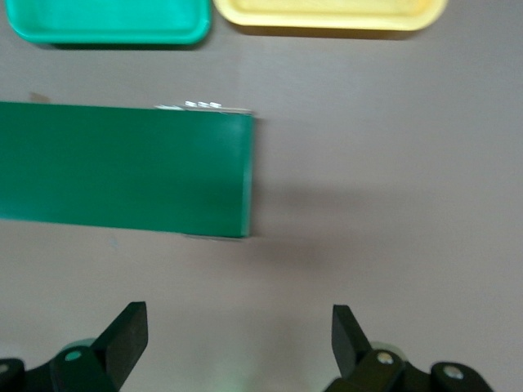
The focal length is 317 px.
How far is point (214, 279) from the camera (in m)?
0.484
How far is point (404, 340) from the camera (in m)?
0.488
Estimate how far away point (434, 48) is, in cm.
38.8
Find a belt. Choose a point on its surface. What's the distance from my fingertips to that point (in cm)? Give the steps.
Where the fingertips would meet: pixel (242, 312), depth ≈ 16.4 cm
Belt: pixel (122, 168), depth ≈ 37.7 cm
Ahead = object depth − fingertip depth = 37.7 − 16.4 = 21.3 cm
Right of the fingertips ≈ -15.8 cm
Down from the fingertips ≈ -9.4 cm
Total distance = √(ahead² + right² + down²) = √(21.3² + (-15.8)² + (-9.4)²) = 28.1 cm
